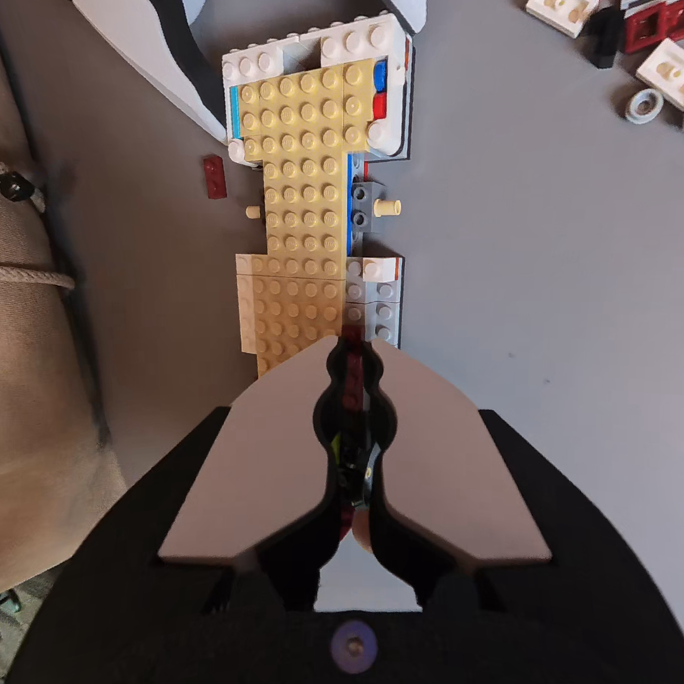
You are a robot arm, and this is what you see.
Query: Identify whichever of pixel (214, 175) and the model at (301, 204) lies farther from the camera.
Result: Pixel (214, 175).
Query: What's the distance to pixel (537, 108) from the camera position?
Result: ~120 millimeters.
Query: How far apart are the model at (301, 204) and pixel (390, 276) in real space, point to point?
Result: ~40 millimeters.
Query: Okay, how far behind pixel (530, 146) does pixel (72, 40) sit?
Result: ~84 millimeters.
Query: If you measured straight from pixel (530, 146) to pixel (537, 108) with a ruler, what would you get?
Result: ~10 millimeters.
Query: Camera distance of pixel (390, 276)?
Result: ~138 millimeters.
